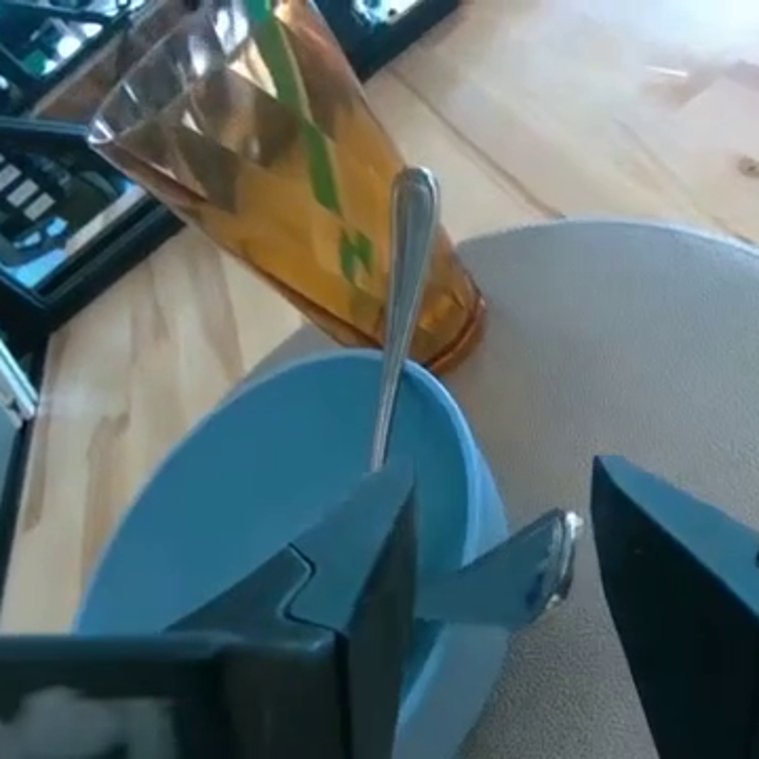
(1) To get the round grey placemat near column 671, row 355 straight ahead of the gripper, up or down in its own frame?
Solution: Down.
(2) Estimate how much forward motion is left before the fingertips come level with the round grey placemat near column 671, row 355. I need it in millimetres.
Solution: About 145 mm.
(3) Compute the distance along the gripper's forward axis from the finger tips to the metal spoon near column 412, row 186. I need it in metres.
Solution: About 0.120 m.
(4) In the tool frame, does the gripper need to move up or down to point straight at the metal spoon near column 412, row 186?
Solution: Up.
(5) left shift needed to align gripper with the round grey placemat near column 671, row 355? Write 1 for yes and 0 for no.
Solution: 0
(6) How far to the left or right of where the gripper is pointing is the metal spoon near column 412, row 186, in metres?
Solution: 0.024 m left.
